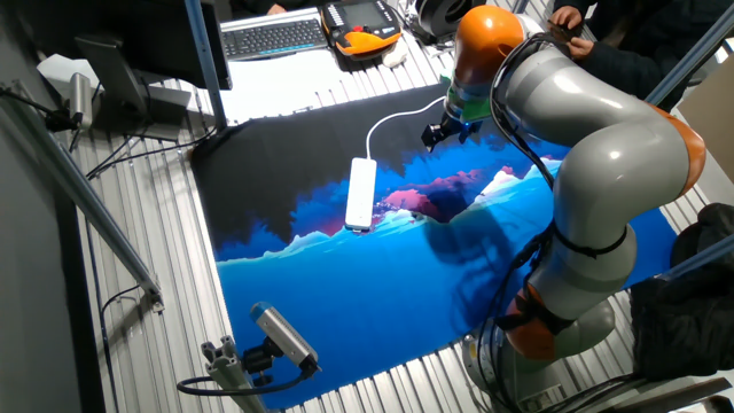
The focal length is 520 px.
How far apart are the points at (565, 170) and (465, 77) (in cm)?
38.2
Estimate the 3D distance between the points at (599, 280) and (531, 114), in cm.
29.2
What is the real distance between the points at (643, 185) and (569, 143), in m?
0.178
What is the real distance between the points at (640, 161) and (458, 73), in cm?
46.0
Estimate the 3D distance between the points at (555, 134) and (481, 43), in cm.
23.3
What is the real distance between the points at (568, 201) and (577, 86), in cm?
20.2
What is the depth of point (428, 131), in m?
1.257
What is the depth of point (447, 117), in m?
1.209
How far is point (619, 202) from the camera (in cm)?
71.1
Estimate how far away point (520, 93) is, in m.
0.873
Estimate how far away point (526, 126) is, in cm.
87.8
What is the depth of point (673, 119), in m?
0.764
